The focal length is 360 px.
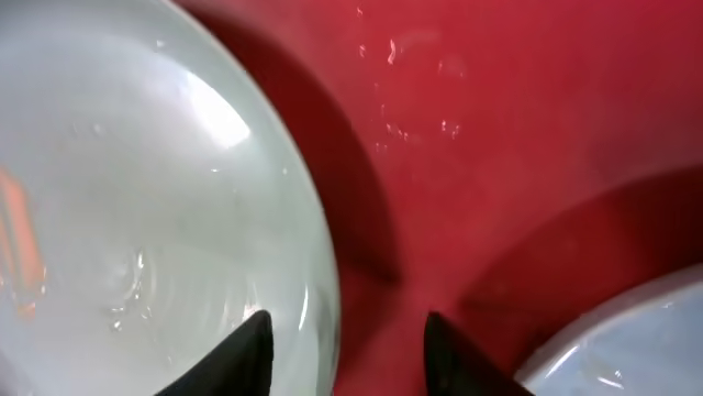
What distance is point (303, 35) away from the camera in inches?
3.89

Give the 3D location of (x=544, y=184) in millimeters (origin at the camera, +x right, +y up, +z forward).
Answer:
(53, 3, 96)

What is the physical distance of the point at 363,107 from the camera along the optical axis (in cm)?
10.0

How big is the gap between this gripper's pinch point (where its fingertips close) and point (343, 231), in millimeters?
28

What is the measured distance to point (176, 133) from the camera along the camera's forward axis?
106mm

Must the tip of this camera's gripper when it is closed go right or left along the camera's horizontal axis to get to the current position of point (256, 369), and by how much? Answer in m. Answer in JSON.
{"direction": "left", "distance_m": 0.020}

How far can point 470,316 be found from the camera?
0.354 feet

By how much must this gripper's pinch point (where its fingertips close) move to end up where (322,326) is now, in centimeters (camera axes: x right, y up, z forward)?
(-0.8, -0.5, 1.6)

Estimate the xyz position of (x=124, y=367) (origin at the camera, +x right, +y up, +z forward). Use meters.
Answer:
(-0.082, -0.063, 0.130)

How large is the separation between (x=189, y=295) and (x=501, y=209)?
101mm

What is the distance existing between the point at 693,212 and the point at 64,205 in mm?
189

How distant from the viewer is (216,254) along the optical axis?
0.368ft

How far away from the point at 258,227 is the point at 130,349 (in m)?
0.072

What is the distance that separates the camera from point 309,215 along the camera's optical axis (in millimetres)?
104

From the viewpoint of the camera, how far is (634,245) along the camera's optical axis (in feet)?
0.314

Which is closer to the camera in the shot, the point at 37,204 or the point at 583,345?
the point at 583,345

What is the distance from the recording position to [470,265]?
105 millimetres

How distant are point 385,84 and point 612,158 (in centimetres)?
6.3

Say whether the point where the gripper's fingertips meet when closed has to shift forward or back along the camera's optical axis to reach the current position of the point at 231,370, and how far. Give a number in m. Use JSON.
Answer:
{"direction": "back", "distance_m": 0.031}

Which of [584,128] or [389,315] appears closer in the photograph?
[584,128]

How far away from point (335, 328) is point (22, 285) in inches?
4.76

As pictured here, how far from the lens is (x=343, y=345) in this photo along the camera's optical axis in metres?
0.117

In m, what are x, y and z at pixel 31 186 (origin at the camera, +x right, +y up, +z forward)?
(-0.110, 0.004, 0.122)

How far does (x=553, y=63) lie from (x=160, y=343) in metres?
0.150
